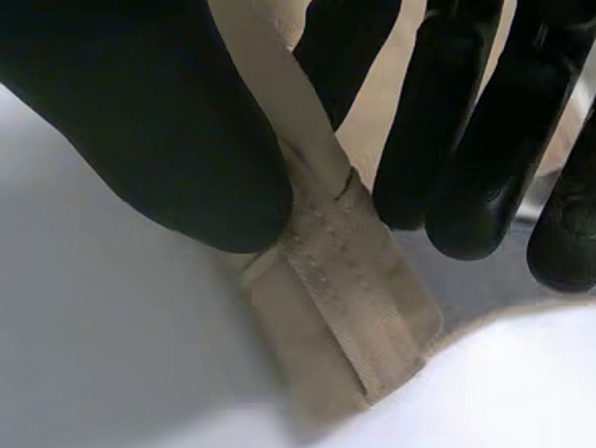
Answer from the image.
(1) depth from camera for point x=209, y=443
[centimetres]
Solution: around 23.9 centimetres
(2) What's the depth to point x=462, y=427? [centimetres]
Solution: around 30.1 centimetres
(3) Depth of point x=12, y=136 from the viewer? [centimetres]
Solution: around 26.8 centimetres
(4) Which one is closer up, point x=86, y=269 or point x=546, y=380?
Solution: point x=86, y=269
(5) How far back from the lens is point x=33, y=178? [centimetres]
Solution: around 26.3 centimetres
